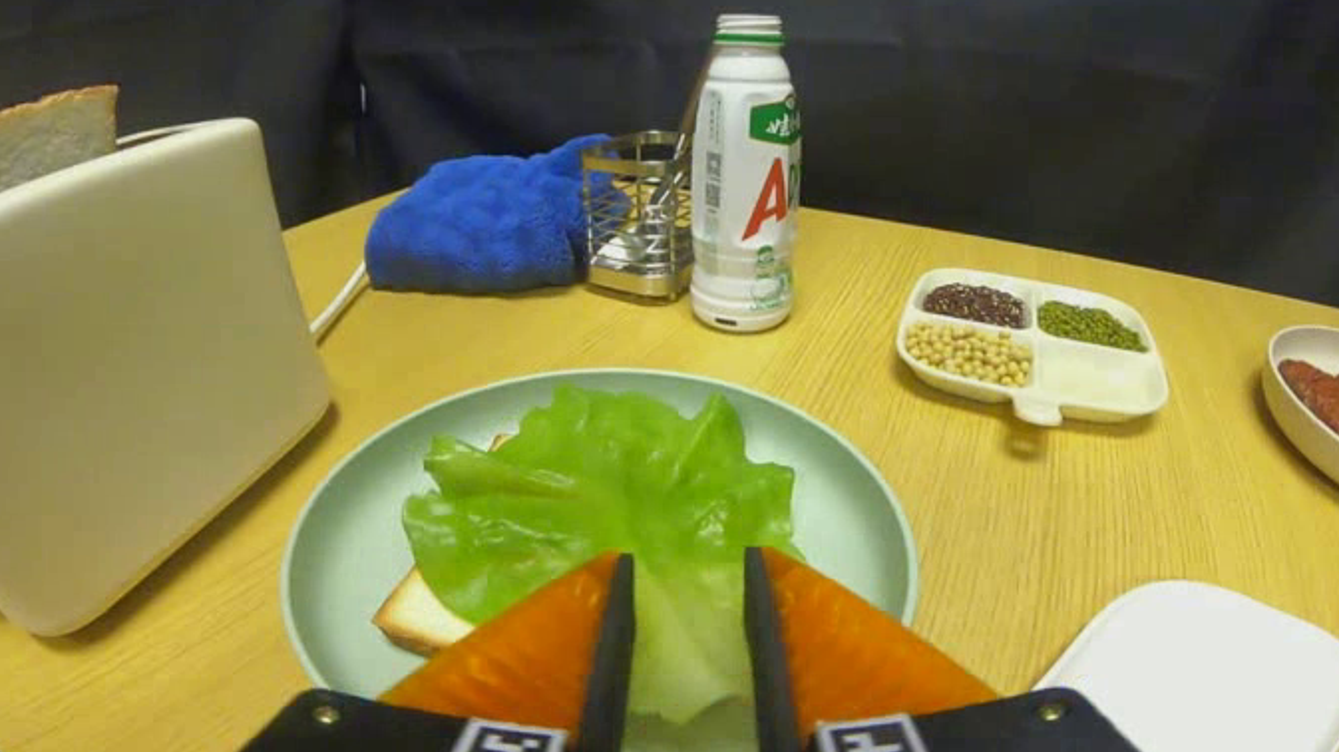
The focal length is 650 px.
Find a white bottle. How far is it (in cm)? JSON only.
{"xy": [745, 178], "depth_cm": 35.8}
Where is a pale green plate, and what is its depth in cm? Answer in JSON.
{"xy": [341, 534], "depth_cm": 18.9}
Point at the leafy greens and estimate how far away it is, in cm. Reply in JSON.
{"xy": [589, 486], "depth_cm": 17.9}
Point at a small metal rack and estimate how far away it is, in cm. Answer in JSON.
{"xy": [637, 213], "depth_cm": 42.5}
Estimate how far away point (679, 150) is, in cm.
40.8
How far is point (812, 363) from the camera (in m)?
0.37
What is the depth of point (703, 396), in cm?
27.1
